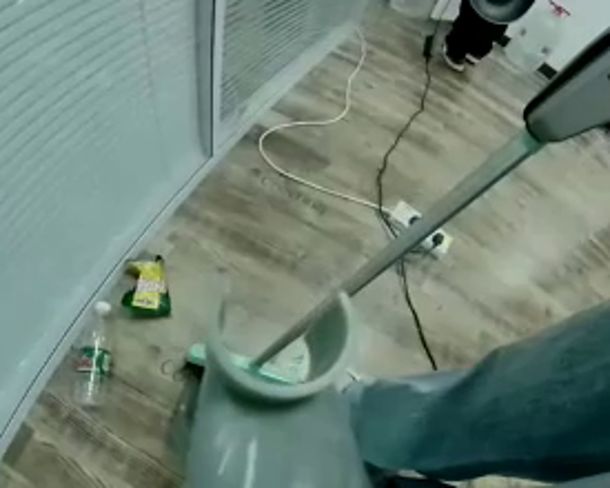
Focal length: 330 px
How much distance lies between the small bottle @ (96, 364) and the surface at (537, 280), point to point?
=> ~1343 mm.
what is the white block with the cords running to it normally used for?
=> plugging in electrical devices
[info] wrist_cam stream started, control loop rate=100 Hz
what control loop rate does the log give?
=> 100 Hz
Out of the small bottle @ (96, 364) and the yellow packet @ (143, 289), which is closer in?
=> The small bottle.
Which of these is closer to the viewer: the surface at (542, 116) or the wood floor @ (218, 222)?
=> The surface at (542, 116).
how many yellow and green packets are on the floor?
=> just one
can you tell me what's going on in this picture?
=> a view down at a wood-look floor beside a glass partition with blinds, with a clear bottle and a yellow and green packet lying near the wall, cords running to a power strip, and a long pole crossing the view.
